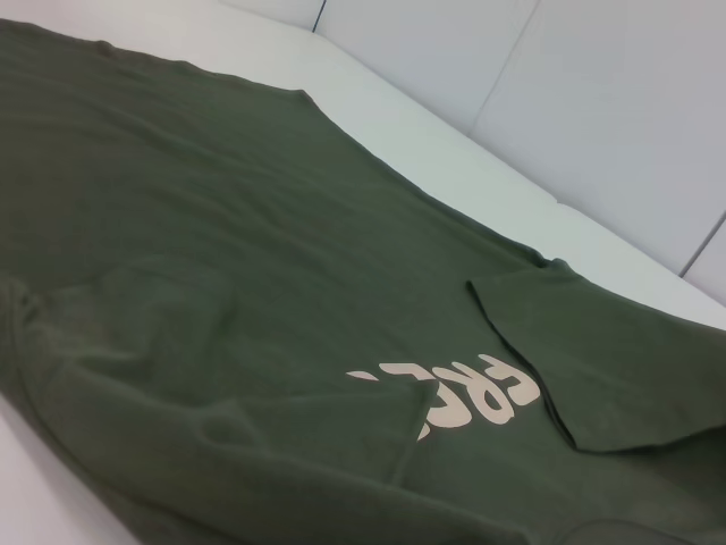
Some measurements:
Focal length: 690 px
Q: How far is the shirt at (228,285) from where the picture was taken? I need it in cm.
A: Approx. 39.4 centimetres.
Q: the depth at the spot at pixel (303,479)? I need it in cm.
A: Approx. 26.6 centimetres.
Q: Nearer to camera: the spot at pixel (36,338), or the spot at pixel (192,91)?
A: The spot at pixel (36,338).
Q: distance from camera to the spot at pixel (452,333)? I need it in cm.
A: Approx. 46.6 centimetres.
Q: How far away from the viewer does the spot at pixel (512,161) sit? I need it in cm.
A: Approx. 105.7 centimetres.
